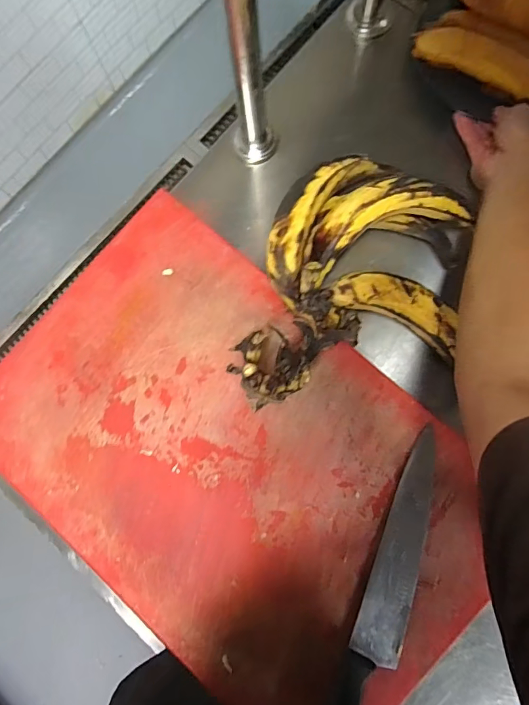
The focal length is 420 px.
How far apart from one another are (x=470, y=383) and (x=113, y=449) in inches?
14.62

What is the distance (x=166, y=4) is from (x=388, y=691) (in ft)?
5.875

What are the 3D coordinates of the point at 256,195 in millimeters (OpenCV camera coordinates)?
(-13, -233, 656)

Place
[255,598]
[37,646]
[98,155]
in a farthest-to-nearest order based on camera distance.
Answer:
[98,155], [37,646], [255,598]

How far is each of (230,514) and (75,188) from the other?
5.111ft

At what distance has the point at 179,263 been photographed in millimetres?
506

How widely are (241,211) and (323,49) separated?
702mm

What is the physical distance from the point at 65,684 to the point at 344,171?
1.577 m

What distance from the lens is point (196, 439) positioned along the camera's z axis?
0.470 m

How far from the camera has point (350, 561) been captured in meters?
0.439

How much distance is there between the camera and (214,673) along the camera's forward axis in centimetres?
42.9

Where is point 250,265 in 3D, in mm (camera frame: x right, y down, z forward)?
(-18, -99, 500)

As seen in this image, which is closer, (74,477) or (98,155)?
(74,477)

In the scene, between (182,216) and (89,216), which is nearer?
(182,216)

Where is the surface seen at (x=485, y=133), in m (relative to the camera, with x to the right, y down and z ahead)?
(0.250, -0.247, 0.511)

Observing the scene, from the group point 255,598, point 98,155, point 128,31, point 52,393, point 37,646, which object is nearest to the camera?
point 255,598

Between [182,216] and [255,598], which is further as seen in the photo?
[182,216]

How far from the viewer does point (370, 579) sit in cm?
43.4

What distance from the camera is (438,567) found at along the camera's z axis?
1.420 feet

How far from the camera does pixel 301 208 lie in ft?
1.463

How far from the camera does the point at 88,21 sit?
1.264 m

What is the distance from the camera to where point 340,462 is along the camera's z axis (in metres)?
0.458

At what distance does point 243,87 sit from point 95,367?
1.127 feet
